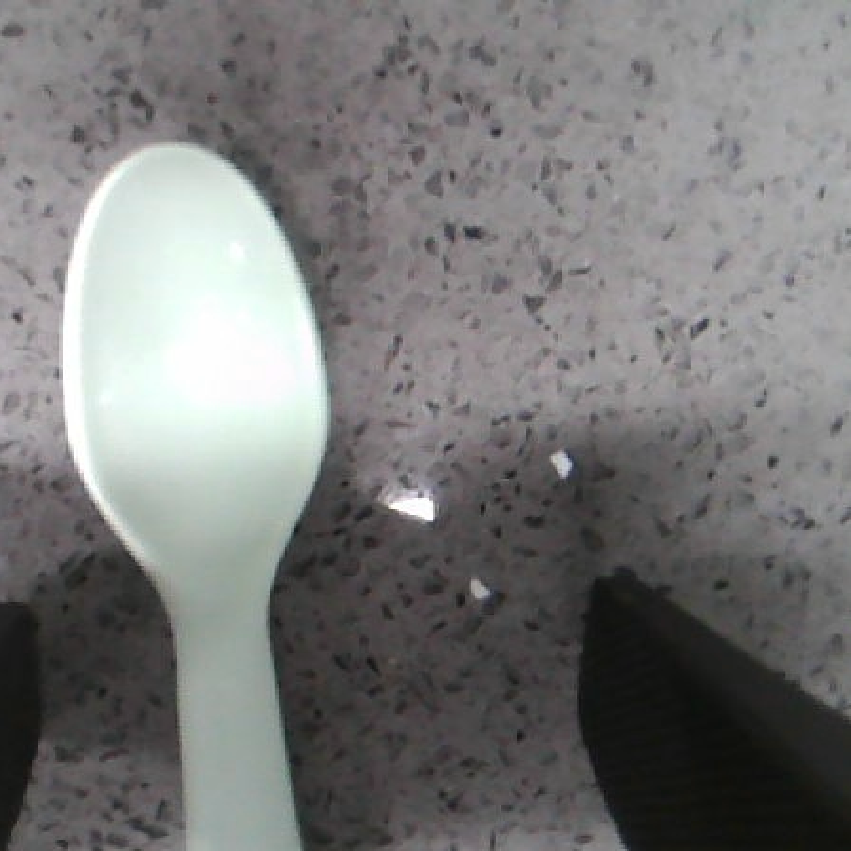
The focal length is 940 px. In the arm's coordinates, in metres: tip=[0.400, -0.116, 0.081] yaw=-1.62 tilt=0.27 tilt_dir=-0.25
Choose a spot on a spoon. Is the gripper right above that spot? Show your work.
Spoon: pixel (194, 375)
Where the gripper would land: (303, 626)
Error right in the picture ≈ -0.014 m
Error up in the picture ≈ 0.035 m
Picture right, in the arm's axes = (cos(yaw), sin(yaw)) = (cos(-1.62), sin(-1.62)) = (-0.049, -0.999)
Picture up, in the arm's axes = (-sin(yaw), cos(yaw)) = (0.999, -0.049)
Move = error right * picture right + error up * picture up = -0.014 * (-0.049, -0.999) + 0.035 * (0.999, -0.049) = (0.036, 0.012) m
Goal = tip + move = (0.400, -0.116) + (0.036, 0.012) = (0.436, -0.104) m
Distance to move = sqrt(0.036^2 + 0.012^2) = 0.038 m
Lined up (within 0.02 m)? 0.038 >= 0.02, so no
